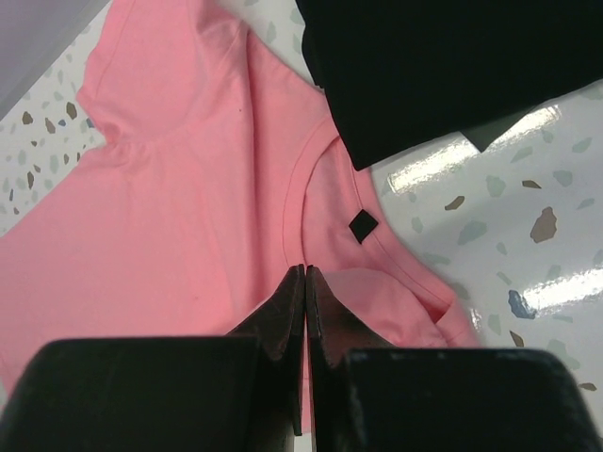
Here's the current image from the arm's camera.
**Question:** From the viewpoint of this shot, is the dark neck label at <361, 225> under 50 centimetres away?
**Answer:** Yes.

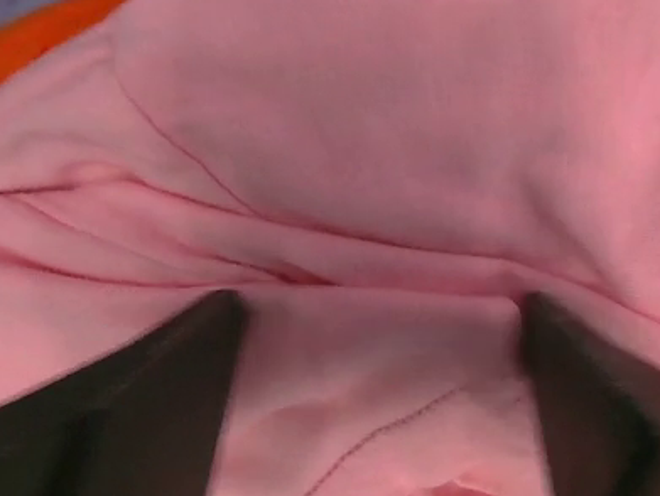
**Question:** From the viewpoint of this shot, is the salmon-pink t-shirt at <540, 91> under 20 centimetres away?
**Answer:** Yes.

